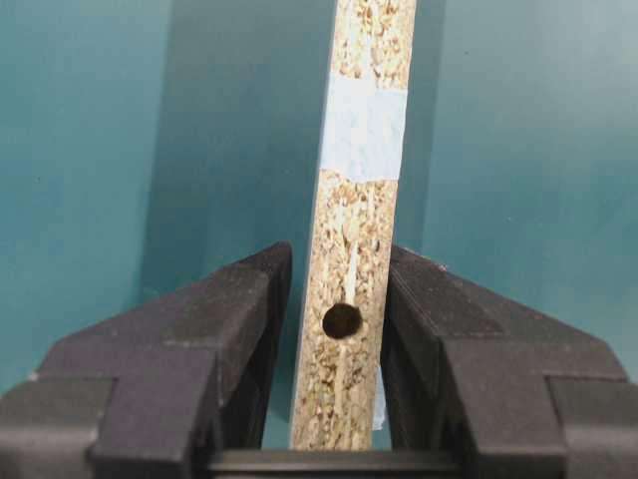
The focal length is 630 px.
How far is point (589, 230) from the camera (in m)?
0.165
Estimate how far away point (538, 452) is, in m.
0.064
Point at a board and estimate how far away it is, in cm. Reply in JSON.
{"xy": [354, 210], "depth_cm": 12.8}
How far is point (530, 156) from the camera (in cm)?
16.4
